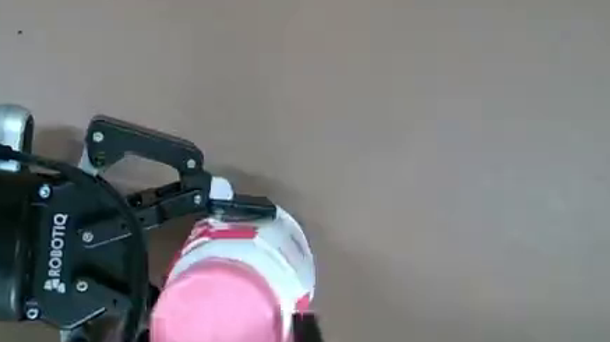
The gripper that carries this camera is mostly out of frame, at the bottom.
Operator: If we only count the gripper's forward direction, how far is the pink cap from the fingertips in centimetres?
Robot: 1.1 cm
